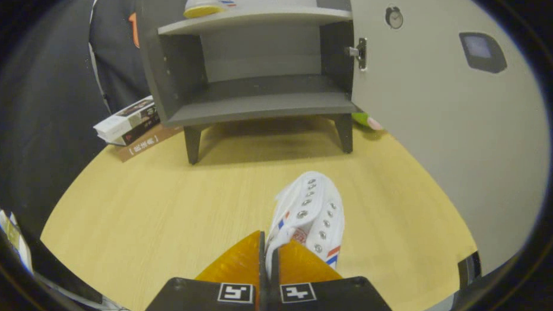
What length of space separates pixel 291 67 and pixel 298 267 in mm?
564

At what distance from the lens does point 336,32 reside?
322 mm

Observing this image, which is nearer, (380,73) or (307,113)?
(380,73)

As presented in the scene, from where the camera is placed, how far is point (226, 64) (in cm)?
49.4

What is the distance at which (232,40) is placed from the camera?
0.44 meters

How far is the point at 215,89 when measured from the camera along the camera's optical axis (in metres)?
0.46

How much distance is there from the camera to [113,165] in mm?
406

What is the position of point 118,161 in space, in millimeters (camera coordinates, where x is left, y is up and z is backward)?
(470, -20, -425)

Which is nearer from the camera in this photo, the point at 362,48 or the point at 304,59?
the point at 362,48

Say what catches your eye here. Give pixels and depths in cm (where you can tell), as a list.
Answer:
- wooden table [146, 207]: 28.4 cm
- door [442, 118]
- white shoe [308, 219]
- open shoe cabinet [253, 58]: 48.6 cm

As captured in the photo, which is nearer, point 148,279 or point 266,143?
point 148,279

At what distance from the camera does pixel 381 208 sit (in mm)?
275

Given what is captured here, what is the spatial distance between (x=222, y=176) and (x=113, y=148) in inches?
19.56

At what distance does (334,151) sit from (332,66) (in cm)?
24.9

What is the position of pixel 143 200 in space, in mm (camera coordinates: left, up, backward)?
(260, -103, -300)

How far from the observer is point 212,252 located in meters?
0.22

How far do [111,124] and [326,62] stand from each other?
0.64m

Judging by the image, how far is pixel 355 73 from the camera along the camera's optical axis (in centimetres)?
28.9
